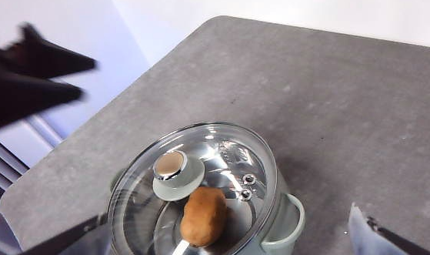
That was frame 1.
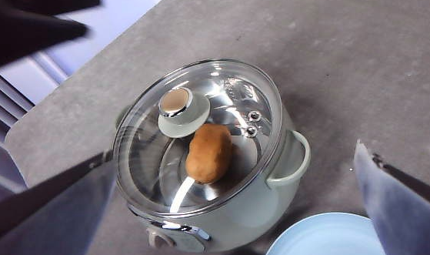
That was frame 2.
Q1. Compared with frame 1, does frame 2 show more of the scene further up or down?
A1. down

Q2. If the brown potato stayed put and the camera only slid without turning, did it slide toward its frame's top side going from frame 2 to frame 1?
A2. yes

